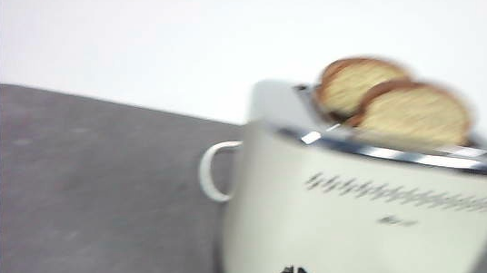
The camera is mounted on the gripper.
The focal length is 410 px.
Confirm or deny: the bread is wider than 6.4 centimeters.

no

What is the distance between the camera and the bread? Tell me briefly.

Roughly 33.4 centimeters from the viewpoint.

Give an estimate of the overall length of the bread. Tell me briefly.

Maybe 9.3 centimeters.

